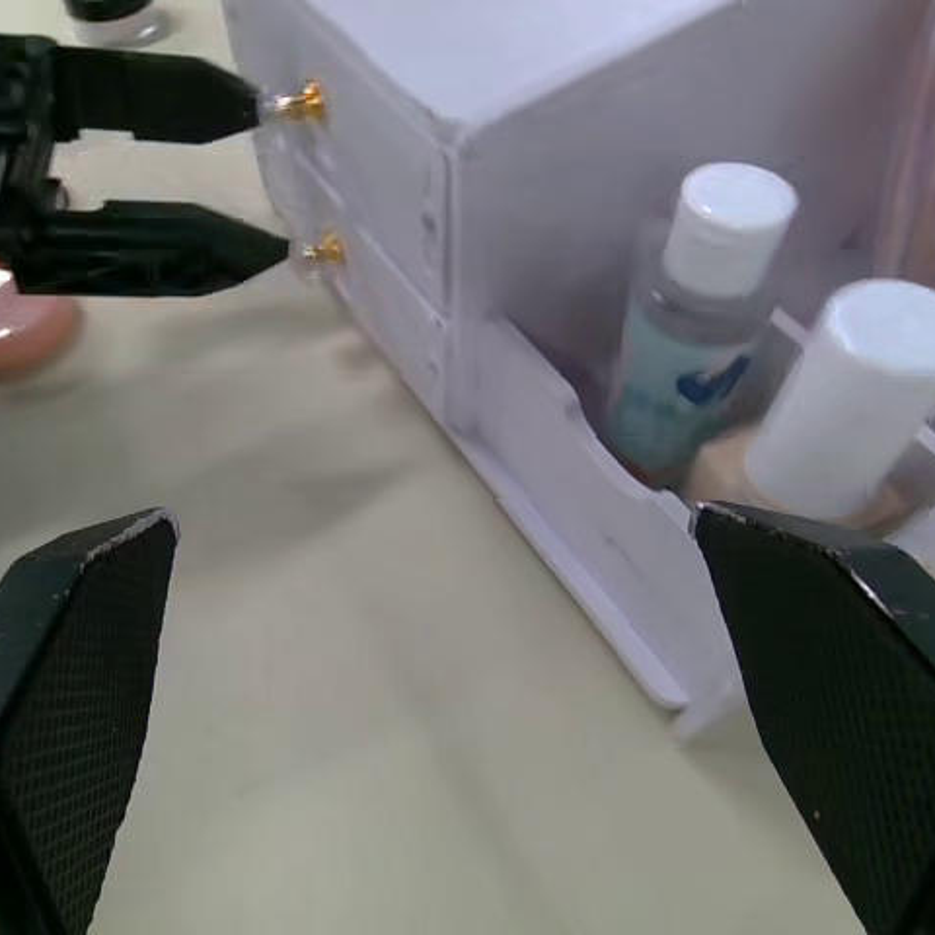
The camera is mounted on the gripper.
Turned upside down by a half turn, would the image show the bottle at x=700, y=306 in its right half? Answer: No
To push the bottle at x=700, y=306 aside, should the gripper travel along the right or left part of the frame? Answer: Right
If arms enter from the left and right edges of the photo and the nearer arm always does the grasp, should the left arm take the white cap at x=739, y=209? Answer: No
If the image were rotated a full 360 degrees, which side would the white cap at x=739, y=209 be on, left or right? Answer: Right
